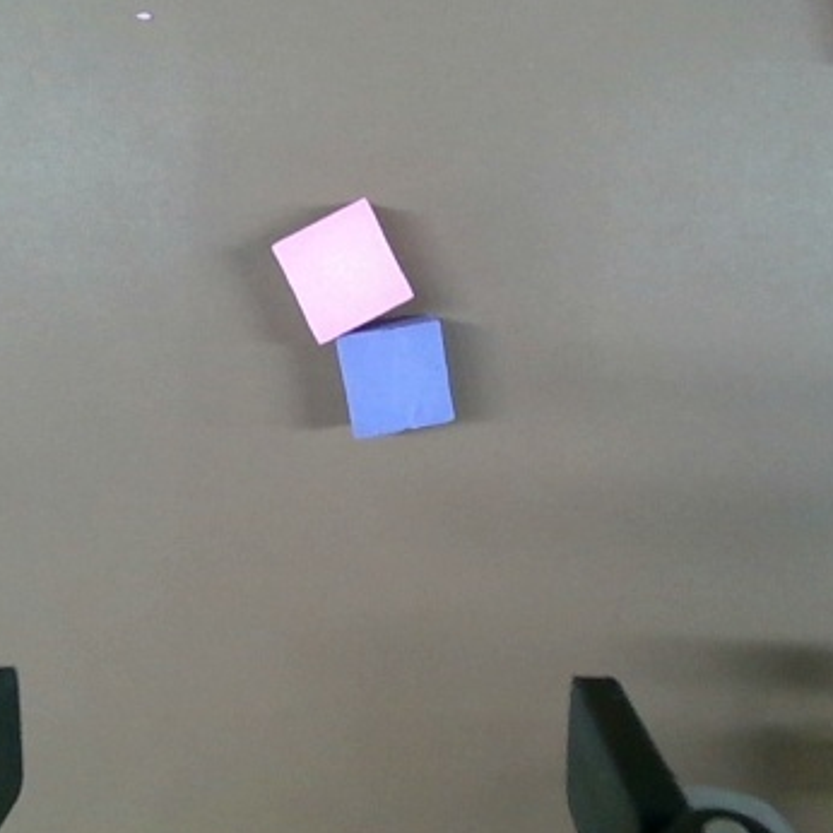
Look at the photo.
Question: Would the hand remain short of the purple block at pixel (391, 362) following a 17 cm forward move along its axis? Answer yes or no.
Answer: Yes.

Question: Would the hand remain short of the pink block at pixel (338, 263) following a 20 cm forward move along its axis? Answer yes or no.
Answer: Yes.

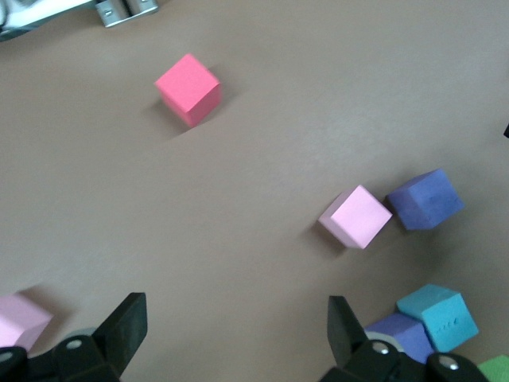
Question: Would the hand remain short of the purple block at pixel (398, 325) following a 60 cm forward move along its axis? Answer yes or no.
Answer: No.

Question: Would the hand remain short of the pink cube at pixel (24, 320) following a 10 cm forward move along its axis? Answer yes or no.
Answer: Yes.

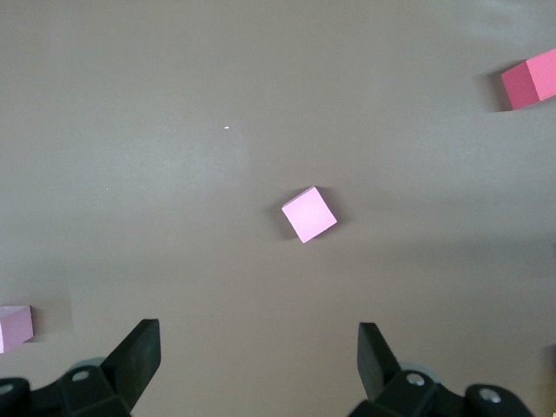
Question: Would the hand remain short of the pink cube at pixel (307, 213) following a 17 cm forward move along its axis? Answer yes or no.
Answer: Yes.

